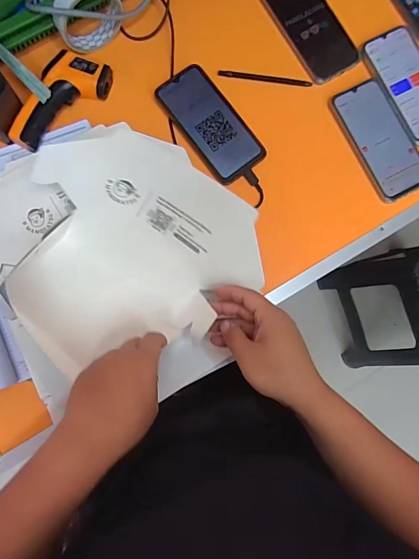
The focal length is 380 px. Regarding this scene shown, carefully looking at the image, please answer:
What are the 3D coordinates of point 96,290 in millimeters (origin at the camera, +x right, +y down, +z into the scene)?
(-139, 14, 461)

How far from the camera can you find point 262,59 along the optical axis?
1.816 feet

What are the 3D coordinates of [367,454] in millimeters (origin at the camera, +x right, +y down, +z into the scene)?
(143, 160, 353)

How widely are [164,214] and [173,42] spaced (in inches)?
10.66

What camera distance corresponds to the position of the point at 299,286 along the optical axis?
1.679 ft

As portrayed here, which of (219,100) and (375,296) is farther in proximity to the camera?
(375,296)

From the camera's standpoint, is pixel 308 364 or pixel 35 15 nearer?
pixel 308 364

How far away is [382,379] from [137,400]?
125.1cm

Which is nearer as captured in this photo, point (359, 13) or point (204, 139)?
point (204, 139)

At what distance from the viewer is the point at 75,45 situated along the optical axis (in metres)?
0.516

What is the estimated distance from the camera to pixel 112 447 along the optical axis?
0.318 meters

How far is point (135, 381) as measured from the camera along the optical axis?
1.118 feet

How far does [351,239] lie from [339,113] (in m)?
0.178

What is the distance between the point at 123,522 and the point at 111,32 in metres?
0.600

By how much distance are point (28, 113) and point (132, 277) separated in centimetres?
25.2

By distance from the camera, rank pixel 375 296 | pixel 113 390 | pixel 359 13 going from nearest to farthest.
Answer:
1. pixel 113 390
2. pixel 359 13
3. pixel 375 296

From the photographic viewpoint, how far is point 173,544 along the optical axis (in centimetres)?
36.0

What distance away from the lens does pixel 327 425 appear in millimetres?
366

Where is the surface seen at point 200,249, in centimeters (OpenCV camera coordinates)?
(-1.1, -3.5, 45.2)

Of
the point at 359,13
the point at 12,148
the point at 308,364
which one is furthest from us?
the point at 359,13

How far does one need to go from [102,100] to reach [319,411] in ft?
1.534

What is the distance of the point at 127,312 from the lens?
471 millimetres

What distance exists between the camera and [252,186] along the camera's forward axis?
0.533 metres
